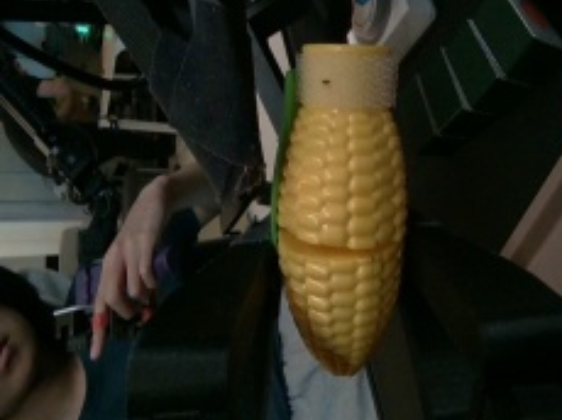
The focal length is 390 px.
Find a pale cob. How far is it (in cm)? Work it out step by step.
Pixel: (343, 206)
Edges: (279, 211), (404, 211)
Apparent span = 404 - 279 = 125 px
True span: about 3.1 cm
Depth = focal length * true span / apparent span = 390 * 3.1 / 125 = 9.7 cm
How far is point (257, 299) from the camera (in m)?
0.096
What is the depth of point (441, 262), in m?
0.095
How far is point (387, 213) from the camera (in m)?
0.093
